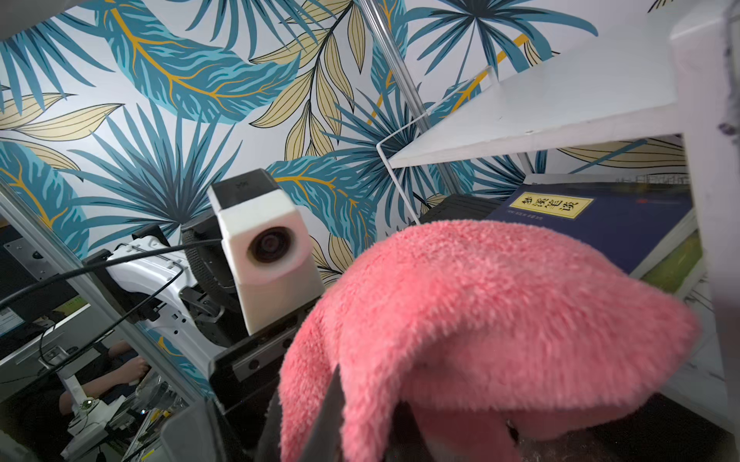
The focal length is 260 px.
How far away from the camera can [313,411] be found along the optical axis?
79 millimetres

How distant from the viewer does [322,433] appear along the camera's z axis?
0.063 m

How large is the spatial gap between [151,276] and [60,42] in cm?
62.8

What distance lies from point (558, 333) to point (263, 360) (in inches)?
5.46

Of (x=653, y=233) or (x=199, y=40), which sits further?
(x=199, y=40)

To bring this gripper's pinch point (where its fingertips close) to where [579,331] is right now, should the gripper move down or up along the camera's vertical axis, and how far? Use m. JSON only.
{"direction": "up", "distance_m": 0.028}

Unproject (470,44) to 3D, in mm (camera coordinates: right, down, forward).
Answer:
(245, -393, 599)

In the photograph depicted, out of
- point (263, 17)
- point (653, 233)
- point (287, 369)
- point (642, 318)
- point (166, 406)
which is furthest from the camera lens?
point (166, 406)

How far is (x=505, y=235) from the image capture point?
90 millimetres

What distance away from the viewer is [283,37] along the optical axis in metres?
0.715

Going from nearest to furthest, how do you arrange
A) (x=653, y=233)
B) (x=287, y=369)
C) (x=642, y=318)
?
1. (x=642, y=318)
2. (x=287, y=369)
3. (x=653, y=233)

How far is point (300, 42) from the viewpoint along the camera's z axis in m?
0.730

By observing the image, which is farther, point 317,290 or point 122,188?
point 122,188

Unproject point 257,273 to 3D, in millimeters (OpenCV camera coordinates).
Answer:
(-45, 18, 111)

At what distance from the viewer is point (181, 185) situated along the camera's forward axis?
0.682 m

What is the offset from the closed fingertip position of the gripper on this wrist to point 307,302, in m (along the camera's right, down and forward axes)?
(-0.036, -0.007, 0.068)

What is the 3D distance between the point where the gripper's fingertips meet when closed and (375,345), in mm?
40

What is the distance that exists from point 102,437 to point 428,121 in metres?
1.600

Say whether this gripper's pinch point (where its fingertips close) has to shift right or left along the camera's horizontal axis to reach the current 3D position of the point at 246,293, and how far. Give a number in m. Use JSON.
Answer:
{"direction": "left", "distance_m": 0.059}

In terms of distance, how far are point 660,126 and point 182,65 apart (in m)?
0.862

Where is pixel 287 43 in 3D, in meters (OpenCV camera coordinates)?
(-0.212, -0.475, 0.719)

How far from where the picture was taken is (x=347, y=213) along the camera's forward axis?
83.9cm

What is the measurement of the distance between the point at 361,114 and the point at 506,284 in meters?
0.823

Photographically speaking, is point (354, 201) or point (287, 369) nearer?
point (287, 369)

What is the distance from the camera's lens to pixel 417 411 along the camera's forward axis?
0.239 feet

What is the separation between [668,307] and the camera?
0.062 m

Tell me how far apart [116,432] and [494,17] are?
5.619 ft
